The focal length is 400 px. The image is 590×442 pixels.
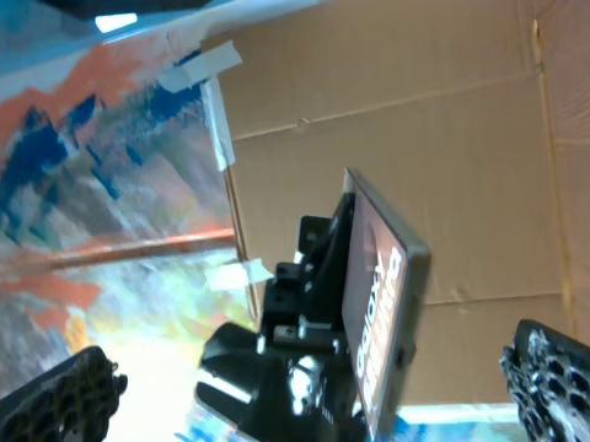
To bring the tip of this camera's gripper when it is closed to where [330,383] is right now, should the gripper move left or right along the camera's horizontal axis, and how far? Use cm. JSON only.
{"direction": "right", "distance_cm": 2.2}

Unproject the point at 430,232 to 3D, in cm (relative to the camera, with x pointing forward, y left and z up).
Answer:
(74.1, -25.3, -2.2)

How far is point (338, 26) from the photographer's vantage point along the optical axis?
732 mm

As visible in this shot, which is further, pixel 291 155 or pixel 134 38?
pixel 134 38

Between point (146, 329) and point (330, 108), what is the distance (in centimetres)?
70.7

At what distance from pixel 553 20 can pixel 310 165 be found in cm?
45.3

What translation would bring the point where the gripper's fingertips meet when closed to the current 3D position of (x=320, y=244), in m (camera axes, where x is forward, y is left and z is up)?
(0.152, -0.015, 0.020)

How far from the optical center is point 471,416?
2.526 ft

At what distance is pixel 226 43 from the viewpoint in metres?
0.81

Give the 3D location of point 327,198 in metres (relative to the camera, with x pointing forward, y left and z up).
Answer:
(0.791, -0.064, 0.045)

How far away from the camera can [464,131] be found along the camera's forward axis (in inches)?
27.36

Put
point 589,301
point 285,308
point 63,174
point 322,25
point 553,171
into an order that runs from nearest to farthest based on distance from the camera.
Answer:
point 285,308
point 589,301
point 553,171
point 322,25
point 63,174

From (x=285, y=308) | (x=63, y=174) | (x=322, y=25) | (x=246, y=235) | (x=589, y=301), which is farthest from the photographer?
(x=63, y=174)

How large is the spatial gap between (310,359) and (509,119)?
60.8cm

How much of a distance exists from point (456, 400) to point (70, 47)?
1.16 m

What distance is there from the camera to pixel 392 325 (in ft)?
0.41

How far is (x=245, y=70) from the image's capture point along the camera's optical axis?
0.81m

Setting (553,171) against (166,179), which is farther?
(166,179)

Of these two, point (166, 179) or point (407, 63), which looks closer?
point (407, 63)

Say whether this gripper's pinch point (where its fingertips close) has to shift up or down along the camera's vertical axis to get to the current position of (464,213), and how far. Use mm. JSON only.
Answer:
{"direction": "up", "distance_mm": 49}

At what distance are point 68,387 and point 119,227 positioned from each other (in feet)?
3.25

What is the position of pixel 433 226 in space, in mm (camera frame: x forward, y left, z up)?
(738, -256, -10)

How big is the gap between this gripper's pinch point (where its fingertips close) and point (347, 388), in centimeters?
18.6

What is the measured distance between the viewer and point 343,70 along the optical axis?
74.1 cm

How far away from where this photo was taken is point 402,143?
730 millimetres

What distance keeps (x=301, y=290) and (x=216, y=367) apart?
0.11 m

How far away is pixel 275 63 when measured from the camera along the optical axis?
78.2cm
